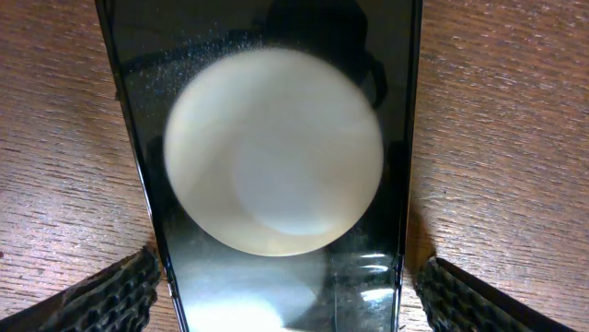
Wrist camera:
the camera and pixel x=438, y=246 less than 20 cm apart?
yes
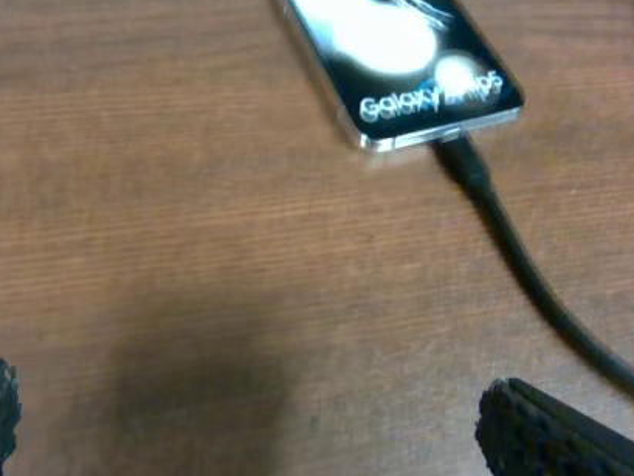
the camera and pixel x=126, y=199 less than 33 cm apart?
yes
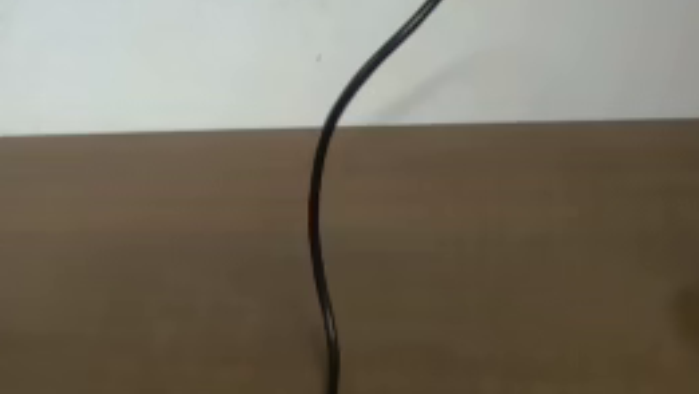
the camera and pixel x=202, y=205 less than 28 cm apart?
no
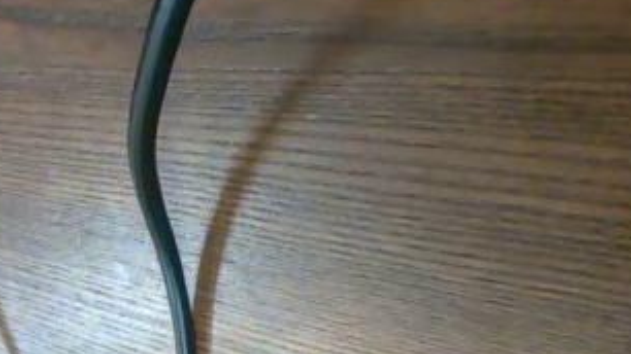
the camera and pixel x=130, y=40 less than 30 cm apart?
yes
